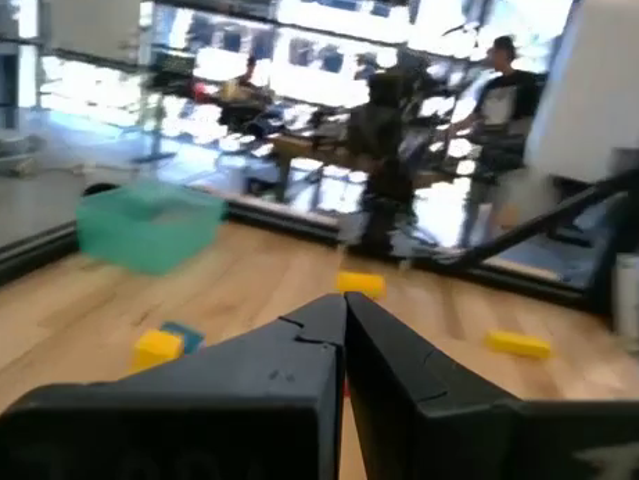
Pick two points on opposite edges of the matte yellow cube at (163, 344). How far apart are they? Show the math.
True span ≈ 3.8 cm
Endpoints: (134, 354), (180, 339)
Span in pixels = √((180 - 134)² + (354 - 339)²) = 48 px
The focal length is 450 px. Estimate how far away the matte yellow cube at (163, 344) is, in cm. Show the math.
Distance = focal length · true span / span in pixels = 450 · 3.8 / 48 = 35.6 cm
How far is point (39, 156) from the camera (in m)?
3.916
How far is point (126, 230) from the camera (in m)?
0.526
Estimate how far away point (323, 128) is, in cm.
62.1
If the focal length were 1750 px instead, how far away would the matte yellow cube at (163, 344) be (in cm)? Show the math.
Distance = focal length · true span / span in pixels = 1750 · 3.8 / 48 = 138.5 cm
